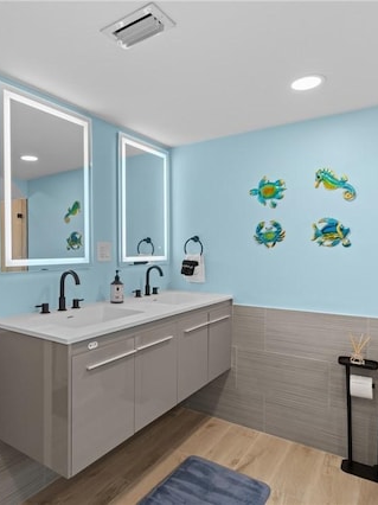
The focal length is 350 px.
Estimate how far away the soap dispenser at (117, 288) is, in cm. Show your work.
Endpoints: (117, 270), (117, 303)
Physical size ≈ 23.0 cm
Apparent size = 303 − 270 = 33 px
Distance from the camera = focal length × physical size ÷ apparent size = 350 × 23.0 ÷ 33 = 243.9 cm
